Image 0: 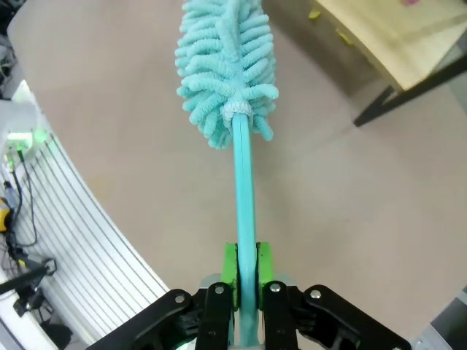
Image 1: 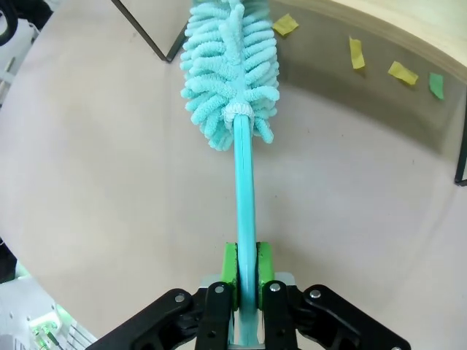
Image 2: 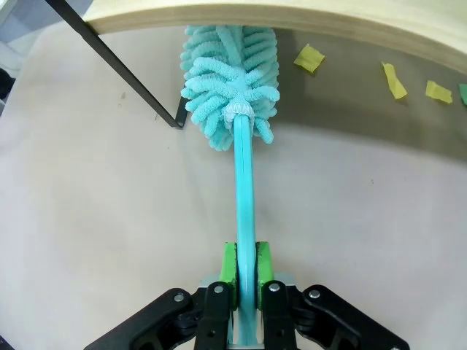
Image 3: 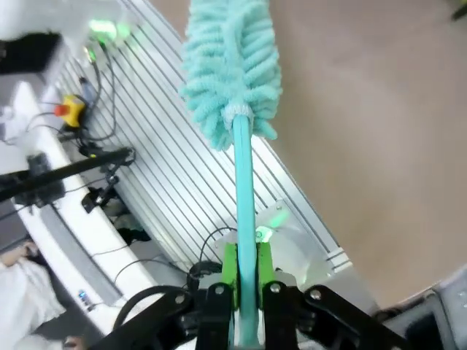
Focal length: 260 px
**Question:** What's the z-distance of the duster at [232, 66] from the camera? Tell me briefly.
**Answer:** About 0.143 metres.

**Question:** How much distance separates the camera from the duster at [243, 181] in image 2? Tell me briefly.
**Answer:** Maybe 0.134 metres.

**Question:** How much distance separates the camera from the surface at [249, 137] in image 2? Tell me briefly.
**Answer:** Approximately 0.140 metres.

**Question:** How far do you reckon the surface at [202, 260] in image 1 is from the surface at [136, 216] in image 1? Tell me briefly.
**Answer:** About 0.097 metres.

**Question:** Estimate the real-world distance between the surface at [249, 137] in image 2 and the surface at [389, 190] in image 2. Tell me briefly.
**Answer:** 0.165 metres or so.

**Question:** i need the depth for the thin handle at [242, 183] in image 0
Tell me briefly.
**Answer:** 0.134 metres, roughly.

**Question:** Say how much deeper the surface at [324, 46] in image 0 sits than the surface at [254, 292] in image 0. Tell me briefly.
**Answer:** About 0.233 metres.

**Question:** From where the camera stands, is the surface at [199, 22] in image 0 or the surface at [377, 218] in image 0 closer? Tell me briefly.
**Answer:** The surface at [199, 22] in image 0 is the nearer one.

